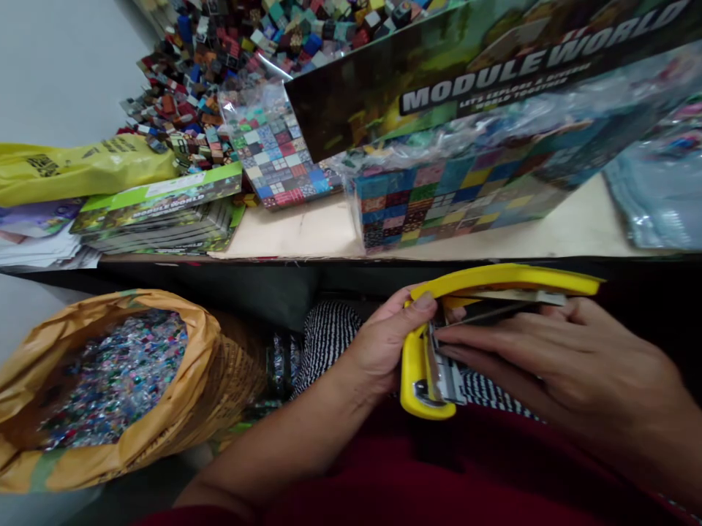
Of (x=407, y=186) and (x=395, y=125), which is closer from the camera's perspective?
(x=395, y=125)

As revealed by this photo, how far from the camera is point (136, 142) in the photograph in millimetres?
381

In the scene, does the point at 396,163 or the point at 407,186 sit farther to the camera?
the point at 407,186

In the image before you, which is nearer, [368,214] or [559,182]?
[368,214]

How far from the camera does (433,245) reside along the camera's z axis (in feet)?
1.01

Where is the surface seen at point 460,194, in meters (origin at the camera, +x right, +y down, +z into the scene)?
(0.091, -0.078, 0.228)

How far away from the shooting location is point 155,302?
38.4 cm

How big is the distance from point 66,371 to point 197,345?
0.40 m

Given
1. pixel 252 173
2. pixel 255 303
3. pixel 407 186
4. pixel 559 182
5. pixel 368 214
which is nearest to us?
pixel 407 186

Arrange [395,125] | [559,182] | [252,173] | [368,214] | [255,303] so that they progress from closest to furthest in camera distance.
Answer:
1. [395,125]
2. [368,214]
3. [559,182]
4. [252,173]
5. [255,303]

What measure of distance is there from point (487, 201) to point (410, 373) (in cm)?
21.2

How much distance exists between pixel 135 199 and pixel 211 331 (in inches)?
13.34

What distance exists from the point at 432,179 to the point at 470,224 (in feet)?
0.38

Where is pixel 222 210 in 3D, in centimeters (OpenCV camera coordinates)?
(-21.5, -11.8, 35.5)

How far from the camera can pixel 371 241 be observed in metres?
0.27

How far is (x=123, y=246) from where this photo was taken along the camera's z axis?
0.34 meters

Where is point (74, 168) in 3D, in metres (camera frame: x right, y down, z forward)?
(-0.454, -0.211, 0.297)

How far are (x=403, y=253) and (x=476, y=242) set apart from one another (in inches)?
3.15

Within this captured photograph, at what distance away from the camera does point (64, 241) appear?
31.8 cm

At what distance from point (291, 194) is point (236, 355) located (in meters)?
0.55

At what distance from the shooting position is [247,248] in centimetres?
32.2

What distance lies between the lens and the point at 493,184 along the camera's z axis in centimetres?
22.6

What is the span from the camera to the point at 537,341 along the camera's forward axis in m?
0.15
